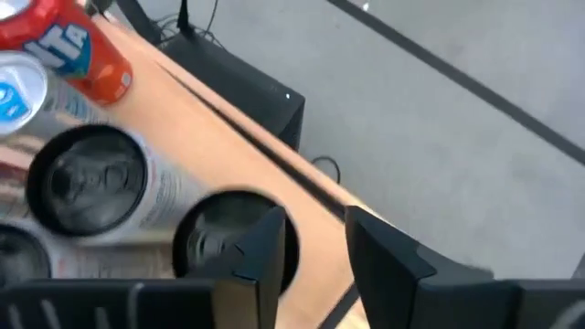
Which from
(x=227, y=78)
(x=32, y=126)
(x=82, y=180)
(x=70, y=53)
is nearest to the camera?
(x=82, y=180)

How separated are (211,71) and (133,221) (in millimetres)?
845

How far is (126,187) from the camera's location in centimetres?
13.5

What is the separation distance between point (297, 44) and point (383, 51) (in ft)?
1.402

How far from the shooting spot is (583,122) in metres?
1.376

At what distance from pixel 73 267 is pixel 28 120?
9.3cm

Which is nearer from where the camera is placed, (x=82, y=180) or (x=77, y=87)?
(x=82, y=180)

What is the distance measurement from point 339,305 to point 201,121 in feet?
0.719

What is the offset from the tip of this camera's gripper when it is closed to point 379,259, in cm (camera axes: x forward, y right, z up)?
(-3.0, 1.4, -0.6)

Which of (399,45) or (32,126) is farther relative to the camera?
(399,45)

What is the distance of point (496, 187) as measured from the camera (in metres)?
1.288

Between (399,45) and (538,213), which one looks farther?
(399,45)

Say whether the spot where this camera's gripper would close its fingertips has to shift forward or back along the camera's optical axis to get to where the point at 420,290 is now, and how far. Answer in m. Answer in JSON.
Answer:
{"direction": "back", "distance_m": 0.049}

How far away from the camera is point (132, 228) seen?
13.7 cm

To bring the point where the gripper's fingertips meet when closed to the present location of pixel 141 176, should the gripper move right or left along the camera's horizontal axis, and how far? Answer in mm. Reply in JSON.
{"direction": "left", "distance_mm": 79}

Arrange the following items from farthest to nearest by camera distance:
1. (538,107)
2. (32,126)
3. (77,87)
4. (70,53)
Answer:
(538,107) > (77,87) > (70,53) > (32,126)

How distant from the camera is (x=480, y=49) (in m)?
1.475

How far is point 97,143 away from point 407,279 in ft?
0.477

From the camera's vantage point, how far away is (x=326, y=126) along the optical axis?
4.475 ft

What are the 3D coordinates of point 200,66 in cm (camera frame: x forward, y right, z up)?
(90.4, -27.1, 30.7)

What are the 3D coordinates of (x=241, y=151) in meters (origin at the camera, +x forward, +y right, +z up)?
(0.300, -0.048, 0.016)

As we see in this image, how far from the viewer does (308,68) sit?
144.3 cm

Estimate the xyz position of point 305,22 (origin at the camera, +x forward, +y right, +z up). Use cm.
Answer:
(151.4, 8.2, 73.8)

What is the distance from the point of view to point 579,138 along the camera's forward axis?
1.355 meters

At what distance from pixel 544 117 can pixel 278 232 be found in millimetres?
1780

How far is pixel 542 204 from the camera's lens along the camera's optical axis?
1269 mm

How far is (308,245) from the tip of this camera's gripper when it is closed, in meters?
0.178
